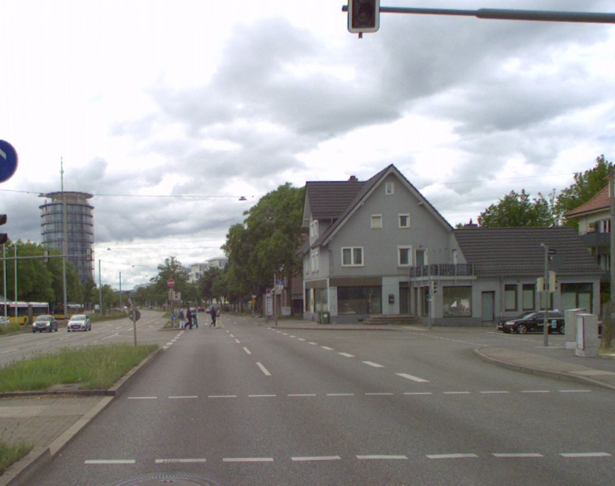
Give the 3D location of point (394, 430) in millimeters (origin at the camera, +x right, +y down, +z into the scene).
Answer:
(1024, 2287, 7071)

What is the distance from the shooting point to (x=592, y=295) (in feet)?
144

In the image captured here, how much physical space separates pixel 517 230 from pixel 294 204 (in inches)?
914

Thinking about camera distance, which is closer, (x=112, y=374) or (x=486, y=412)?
(x=486, y=412)

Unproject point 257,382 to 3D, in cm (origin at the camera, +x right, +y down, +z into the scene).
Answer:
(-106, 281, 1130)

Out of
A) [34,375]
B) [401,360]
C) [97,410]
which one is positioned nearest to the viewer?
[97,410]

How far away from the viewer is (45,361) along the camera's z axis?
1127 cm

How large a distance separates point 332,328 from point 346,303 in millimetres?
7485

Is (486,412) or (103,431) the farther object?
(486,412)

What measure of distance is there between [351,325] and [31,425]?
118ft

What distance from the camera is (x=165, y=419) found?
300 inches

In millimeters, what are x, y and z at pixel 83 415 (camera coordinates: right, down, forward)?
(-3170, 2389, 7381)

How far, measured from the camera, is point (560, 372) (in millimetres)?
12868

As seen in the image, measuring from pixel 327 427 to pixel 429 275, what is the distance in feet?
106

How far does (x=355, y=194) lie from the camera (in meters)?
50.1

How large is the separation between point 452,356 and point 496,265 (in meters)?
26.5

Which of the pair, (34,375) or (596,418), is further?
(34,375)

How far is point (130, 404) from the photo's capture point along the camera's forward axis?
852 centimetres

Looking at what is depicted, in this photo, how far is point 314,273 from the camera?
50379 mm

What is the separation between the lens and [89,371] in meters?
10.4

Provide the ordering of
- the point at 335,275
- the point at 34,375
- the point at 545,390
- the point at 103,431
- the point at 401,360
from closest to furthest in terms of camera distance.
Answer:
1. the point at 103,431
2. the point at 34,375
3. the point at 545,390
4. the point at 401,360
5. the point at 335,275

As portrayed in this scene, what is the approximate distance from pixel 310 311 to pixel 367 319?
30.2ft

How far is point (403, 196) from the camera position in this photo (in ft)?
152
